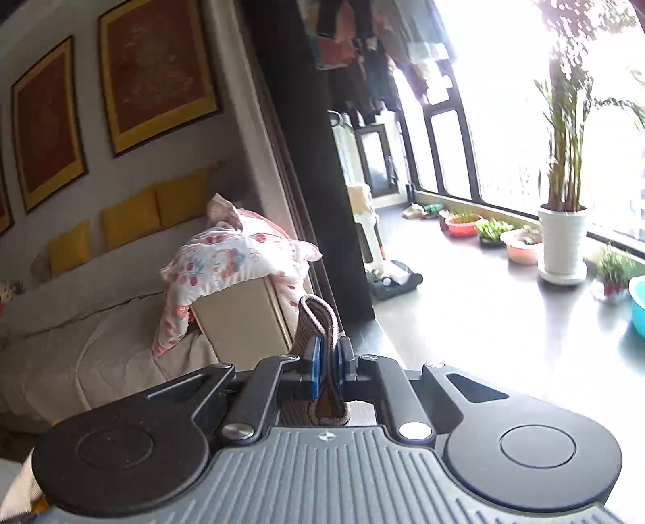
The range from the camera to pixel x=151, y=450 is 0.045 m.
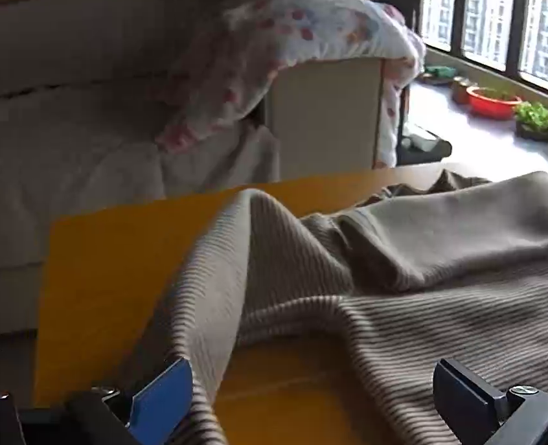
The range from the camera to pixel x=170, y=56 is 1.359 m.
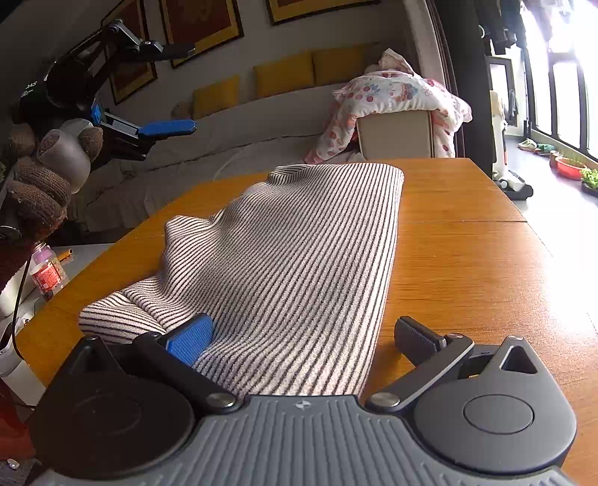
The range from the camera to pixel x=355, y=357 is 0.123 m.
